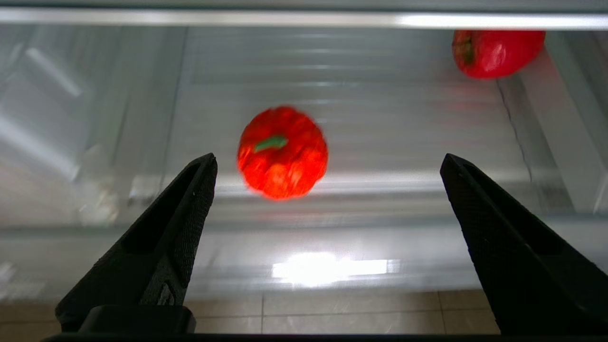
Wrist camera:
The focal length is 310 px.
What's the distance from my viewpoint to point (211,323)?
Approximately 101.7 cm.
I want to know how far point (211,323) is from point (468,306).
I get 87.7 cm.
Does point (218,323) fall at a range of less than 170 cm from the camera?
yes
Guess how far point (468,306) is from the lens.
Roughly 107.2 cm.
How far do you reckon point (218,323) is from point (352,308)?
My estimate is 44.6 cm.
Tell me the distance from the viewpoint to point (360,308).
105.5 cm, roughly.
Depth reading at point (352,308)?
Approximately 105.4 cm.
